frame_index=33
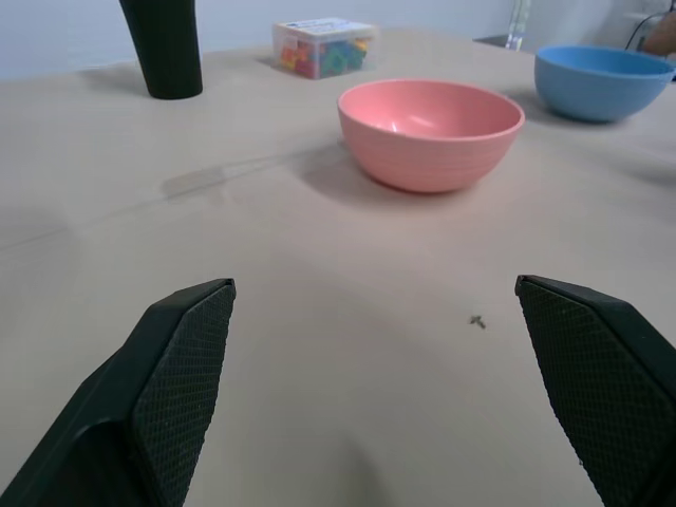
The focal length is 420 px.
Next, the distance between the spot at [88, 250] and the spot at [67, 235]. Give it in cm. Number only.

2.8

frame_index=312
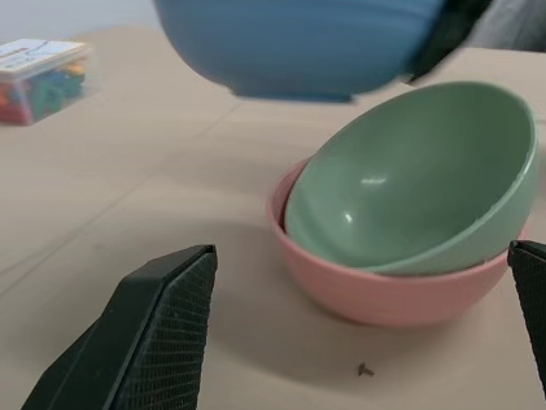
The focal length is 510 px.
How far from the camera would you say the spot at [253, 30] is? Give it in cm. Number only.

20.7

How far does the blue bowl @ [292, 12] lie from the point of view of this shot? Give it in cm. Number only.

20.0

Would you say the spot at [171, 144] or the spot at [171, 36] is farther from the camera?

spot at [171, 144]

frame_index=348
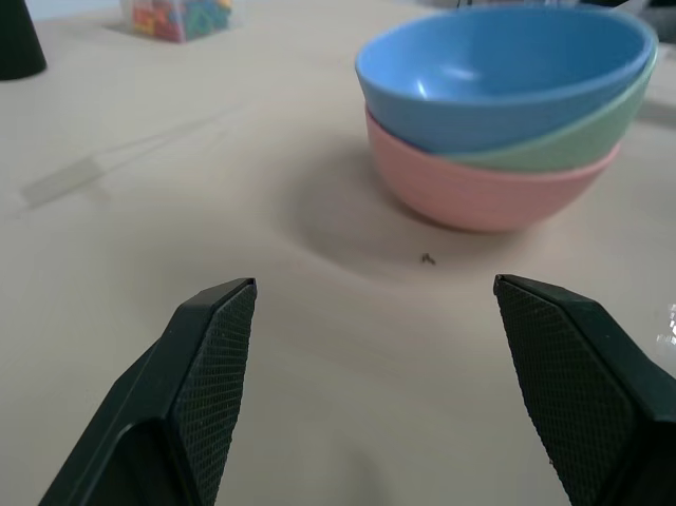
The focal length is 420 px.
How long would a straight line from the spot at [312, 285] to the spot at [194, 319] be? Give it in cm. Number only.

13.3

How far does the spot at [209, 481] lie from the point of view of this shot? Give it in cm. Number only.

6.7

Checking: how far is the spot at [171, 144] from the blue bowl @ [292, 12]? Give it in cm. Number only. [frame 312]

29.7

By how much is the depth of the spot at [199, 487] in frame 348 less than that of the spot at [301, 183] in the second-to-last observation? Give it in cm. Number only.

22.4

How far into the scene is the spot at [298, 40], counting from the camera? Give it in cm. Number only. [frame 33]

55.3

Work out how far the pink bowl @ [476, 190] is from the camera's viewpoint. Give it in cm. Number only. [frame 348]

19.2

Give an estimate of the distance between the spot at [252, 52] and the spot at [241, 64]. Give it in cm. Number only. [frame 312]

0.9

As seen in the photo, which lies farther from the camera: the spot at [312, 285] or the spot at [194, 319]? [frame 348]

spot at [312, 285]

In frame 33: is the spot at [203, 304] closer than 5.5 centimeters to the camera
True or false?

false

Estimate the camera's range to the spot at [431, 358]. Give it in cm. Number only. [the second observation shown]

23.8

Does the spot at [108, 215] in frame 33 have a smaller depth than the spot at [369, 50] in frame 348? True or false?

false

